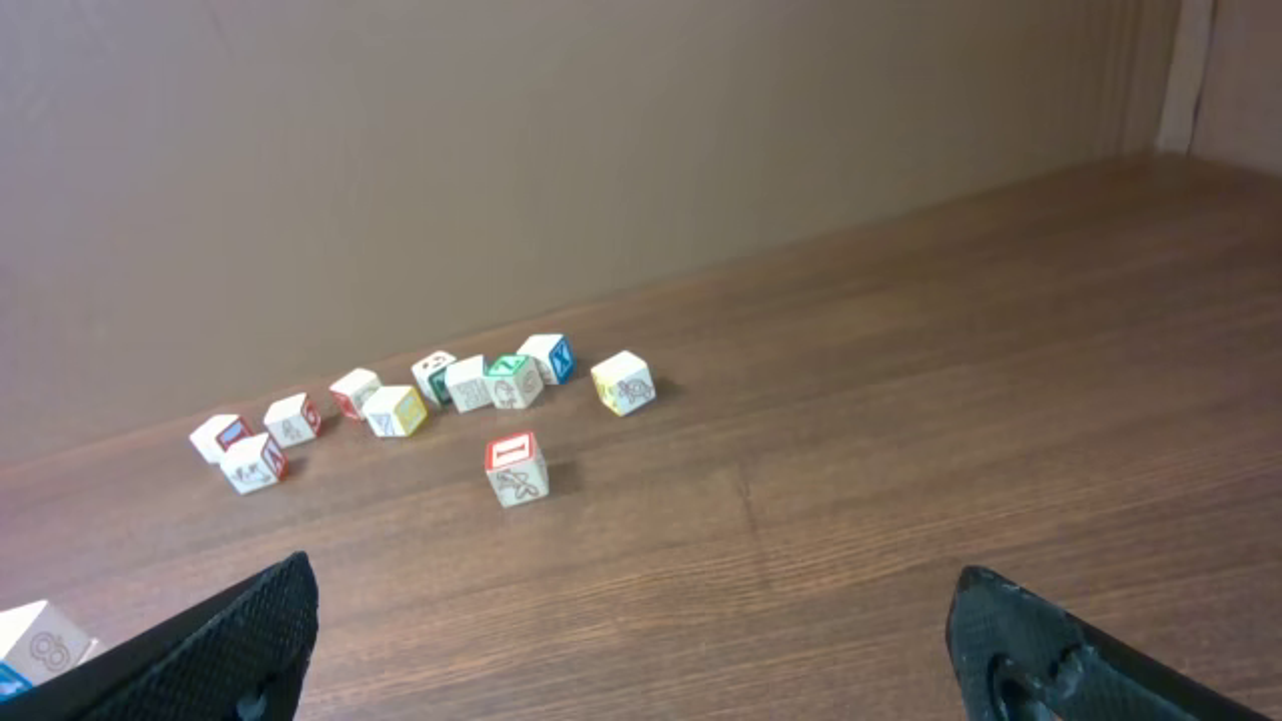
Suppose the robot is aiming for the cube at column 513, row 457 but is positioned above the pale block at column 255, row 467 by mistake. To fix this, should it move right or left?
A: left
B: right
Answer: B
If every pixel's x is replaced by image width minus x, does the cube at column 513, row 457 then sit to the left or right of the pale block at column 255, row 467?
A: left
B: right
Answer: A
